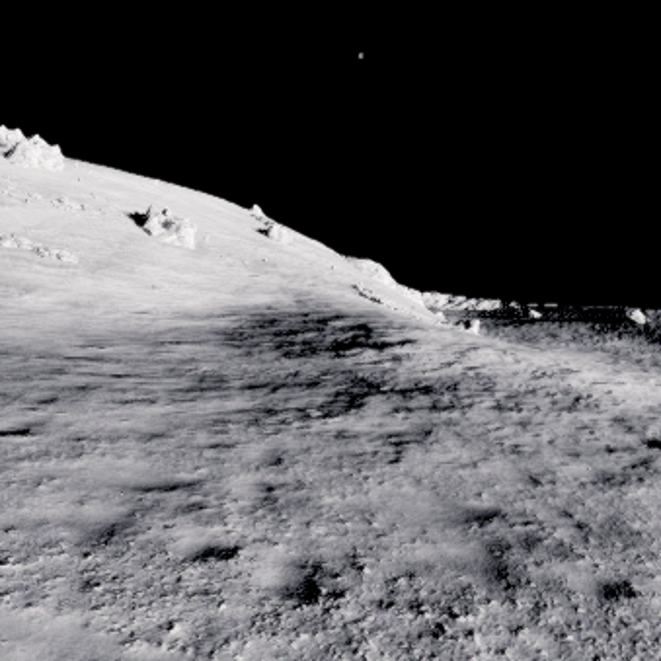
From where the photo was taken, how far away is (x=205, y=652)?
16.4 feet

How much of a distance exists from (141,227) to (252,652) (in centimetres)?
5754

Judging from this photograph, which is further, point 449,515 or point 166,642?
point 449,515

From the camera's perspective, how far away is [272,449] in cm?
1096

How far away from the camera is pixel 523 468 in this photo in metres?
11.7

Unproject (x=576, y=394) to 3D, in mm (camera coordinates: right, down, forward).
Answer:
(6862, 1691, 19839)

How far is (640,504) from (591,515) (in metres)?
1.30

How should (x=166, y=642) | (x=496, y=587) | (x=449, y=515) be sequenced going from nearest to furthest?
(x=166, y=642), (x=496, y=587), (x=449, y=515)

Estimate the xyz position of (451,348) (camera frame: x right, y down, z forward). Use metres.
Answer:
(4.91, 0.58, 28.25)

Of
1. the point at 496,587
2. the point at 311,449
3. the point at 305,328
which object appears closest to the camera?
the point at 496,587

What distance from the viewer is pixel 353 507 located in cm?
870

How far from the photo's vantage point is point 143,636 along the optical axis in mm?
4998

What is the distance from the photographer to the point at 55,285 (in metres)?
34.1

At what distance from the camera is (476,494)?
32.7 feet

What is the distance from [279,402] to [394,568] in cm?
815

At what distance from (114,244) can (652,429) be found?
140ft

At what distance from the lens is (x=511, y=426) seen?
1506 cm

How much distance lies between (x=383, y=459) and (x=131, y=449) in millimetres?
4224

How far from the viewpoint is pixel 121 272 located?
42328 mm

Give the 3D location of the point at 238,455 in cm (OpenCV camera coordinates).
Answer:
(-155, 197, 1031)

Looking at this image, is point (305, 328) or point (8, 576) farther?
point (305, 328)

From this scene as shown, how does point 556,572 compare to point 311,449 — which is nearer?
point 556,572

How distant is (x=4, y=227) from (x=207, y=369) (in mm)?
33596
